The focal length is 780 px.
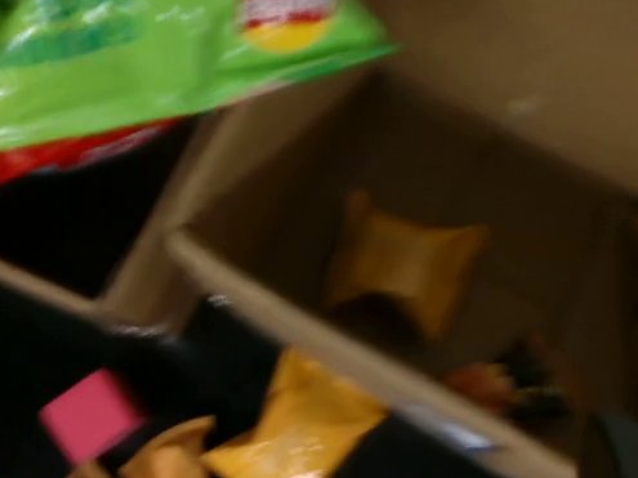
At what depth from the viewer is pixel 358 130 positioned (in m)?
0.497

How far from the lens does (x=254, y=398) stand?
468 millimetres

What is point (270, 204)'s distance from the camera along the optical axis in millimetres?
453

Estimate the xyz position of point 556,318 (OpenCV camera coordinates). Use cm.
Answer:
(14.4, 4.8, 47.1)

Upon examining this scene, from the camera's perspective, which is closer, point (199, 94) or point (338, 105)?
point (199, 94)

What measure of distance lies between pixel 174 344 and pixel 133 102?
21.2 cm

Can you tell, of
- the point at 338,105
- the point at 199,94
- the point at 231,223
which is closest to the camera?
the point at 199,94

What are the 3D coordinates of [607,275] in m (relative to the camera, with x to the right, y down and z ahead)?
(0.176, 0.022, 0.476)

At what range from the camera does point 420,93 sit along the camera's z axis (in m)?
0.501

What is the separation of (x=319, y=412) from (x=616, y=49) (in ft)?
0.811

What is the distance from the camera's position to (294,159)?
455 mm

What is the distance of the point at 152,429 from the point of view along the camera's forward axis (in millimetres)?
464

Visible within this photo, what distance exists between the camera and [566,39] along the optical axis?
394 millimetres

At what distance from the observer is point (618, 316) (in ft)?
1.543

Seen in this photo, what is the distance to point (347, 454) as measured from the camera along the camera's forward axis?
46.2cm

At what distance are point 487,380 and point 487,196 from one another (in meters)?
0.117

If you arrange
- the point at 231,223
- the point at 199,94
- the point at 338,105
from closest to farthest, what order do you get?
the point at 199,94
the point at 231,223
the point at 338,105

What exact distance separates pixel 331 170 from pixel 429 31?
103 mm

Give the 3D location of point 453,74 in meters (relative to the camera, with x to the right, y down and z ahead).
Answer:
(0.081, -0.100, 0.475)

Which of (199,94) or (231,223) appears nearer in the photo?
(199,94)

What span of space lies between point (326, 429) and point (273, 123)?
6.93 inches

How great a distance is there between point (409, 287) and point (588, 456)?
13.79 inches

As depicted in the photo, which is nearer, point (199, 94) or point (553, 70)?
point (199, 94)
